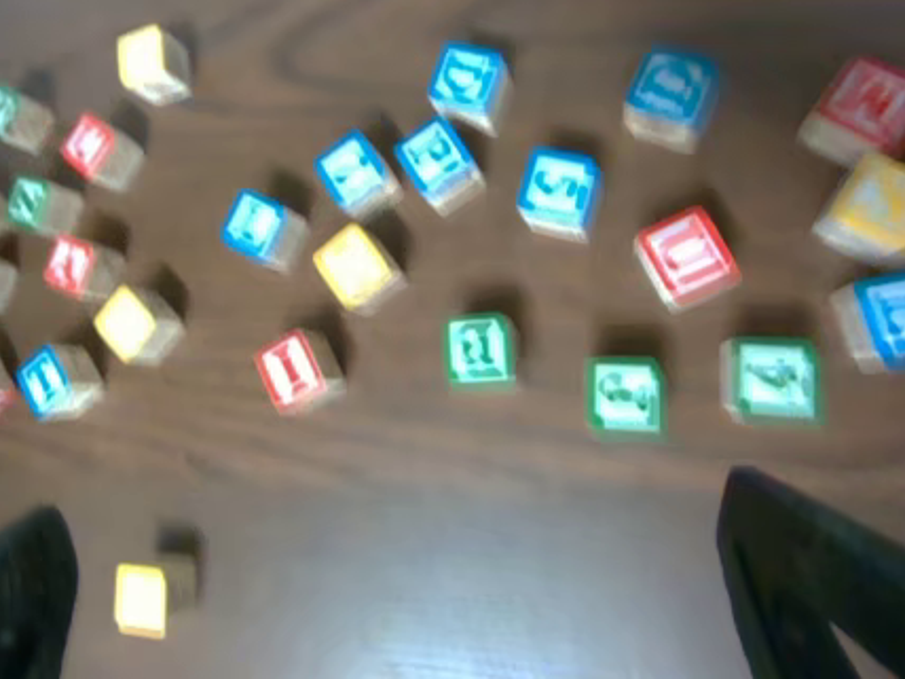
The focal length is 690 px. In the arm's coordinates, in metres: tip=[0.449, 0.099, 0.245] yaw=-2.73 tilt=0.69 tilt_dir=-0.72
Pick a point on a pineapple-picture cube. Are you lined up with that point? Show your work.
Pineapple-picture cube: at (138, 326)
Where the gripper would land if lowered straight down: (548, 461)
Offset right in the picture ~ -0.218 m
Offset up in the picture ~ 0.069 m
Picture right, in the arm's axes = (cos(yaw), sin(yaw)) = (cos(-2.73), sin(-2.73)) = (-0.916, -0.400)
Picture up, in the arm's axes = (-sin(yaw), cos(yaw)) = (0.400, -0.916)
Move = offset right * picture right + offset up * picture up = -0.218 * (-0.916, -0.400) + 0.069 * (0.400, -0.916) = (0.227, 0.024) m
Target = tip + move = (0.449, 0.099) + (0.227, 0.024) = (0.676, 0.123) m
Distance to move = sqrt(0.227**2 + 0.024**2) = 0.228 m
Lined up (within 0.02 m)? 0.228 >= 0.02, so no
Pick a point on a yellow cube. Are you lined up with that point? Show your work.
Yellow cube: at (360, 273)
Where the gripper would land if lowered straight down: (548, 461)
Offset right in the picture ~ -0.086 m
Offset up in the picture ~ 0.091 m
Picture right, in the arm's axes = (cos(yaw), sin(yaw)) = (cos(-2.73), sin(-2.73)) = (-0.916, -0.400)
Picture up, in the arm's axes = (-sin(yaw), cos(yaw)) = (0.400, -0.916)
Move = offset right * picture right + offset up * picture up = -0.086 * (-0.916, -0.400) + 0.091 * (0.400, -0.916) = (0.115, -0.049) m
Target = tip + move = (0.449, 0.099) + (0.115, -0.049) = (0.564, 0.050) m
Distance to move = sqrt(0.115**2 + (-0.049)**2) = 0.125 m
Lined up (within 0.02 m)? 0.125 >= 0.02, so no
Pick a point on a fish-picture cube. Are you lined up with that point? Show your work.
Fish-picture cube: at (867, 117)
Where the gripper would land if lowered straight down: (548, 461)
Offset right in the picture ~ 0.136 m
Offset up in the picture ~ 0.141 m
Picture right, in the arm's axes = (cos(yaw), sin(yaw)) = (cos(-2.73), sin(-2.73)) = (-0.916, -0.400)
Picture up, in the arm's axes = (-sin(yaw), cos(yaw)) = (0.400, -0.916)
Move = offset right * picture right + offset up * picture up = 0.136 * (-0.916, -0.400) + 0.141 * (0.400, -0.916) = (-0.068, -0.184) m
Target = tip + move = (0.449, 0.099) + (-0.068, -0.184) = (0.381, -0.085) m
Distance to move = sqrt((-0.068)**2 + (-0.184)**2) = 0.196 m
Lined up (within 0.02 m)? 0.196 >= 0.02, so no
